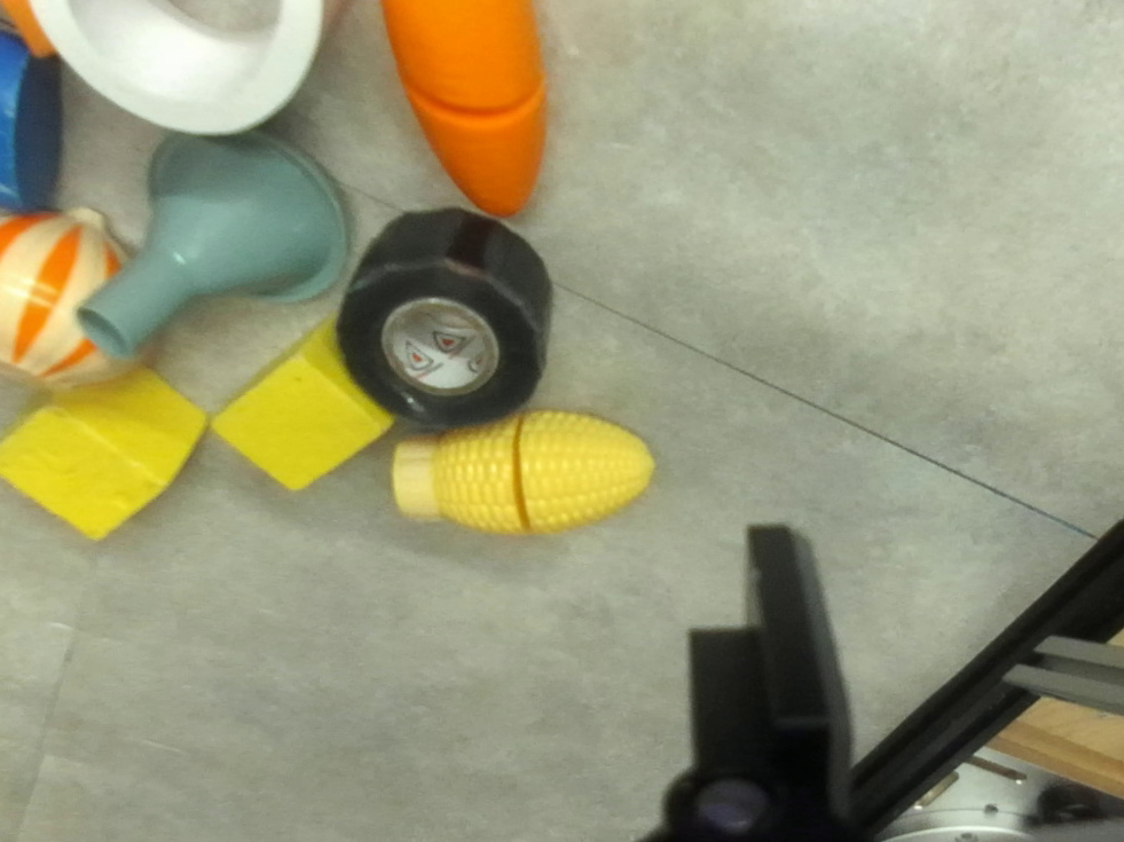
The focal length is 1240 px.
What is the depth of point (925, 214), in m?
0.336
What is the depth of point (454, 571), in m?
0.436
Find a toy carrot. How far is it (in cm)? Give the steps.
Pixel: (468, 57)
Edge pixels: (402, 82), (541, 55)
Apparent size = √((541 - 402)² + (82 - 55)²) = 142 px
True size ≈ 3.3 cm
Distance from the camera = focal length · true size / apparent size = 1240 · 3.3 / 142 = 28.8 cm
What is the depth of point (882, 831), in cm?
53.4
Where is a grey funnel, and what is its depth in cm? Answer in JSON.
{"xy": [233, 227], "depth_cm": 32.1}
